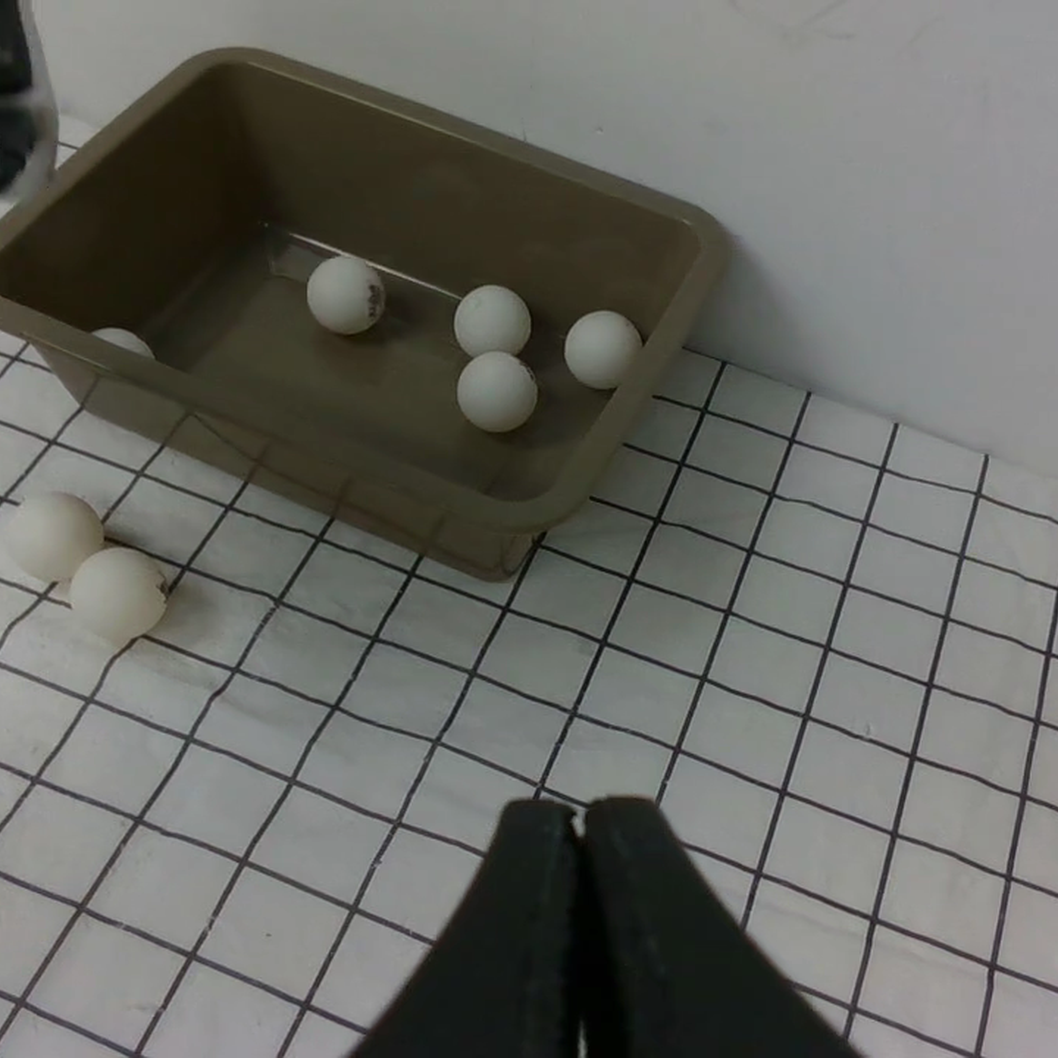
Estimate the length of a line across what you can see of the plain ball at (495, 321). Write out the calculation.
Real size: about 4.0 cm
Edges: (454, 321), (531, 321)
Size in pixels = 531 - 454 = 77 px
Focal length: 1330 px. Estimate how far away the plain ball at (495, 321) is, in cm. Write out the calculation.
Distance = focal length * real size / size in pixels = 1330 * 4.0 / 77 = 69.1 cm
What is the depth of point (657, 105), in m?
0.64
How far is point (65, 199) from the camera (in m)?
0.64
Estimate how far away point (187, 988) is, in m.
0.50
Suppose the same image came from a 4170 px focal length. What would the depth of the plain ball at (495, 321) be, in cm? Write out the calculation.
Distance = focal length * real size / size in pixels = 4170 * 4.0 / 77 = 216.6 cm
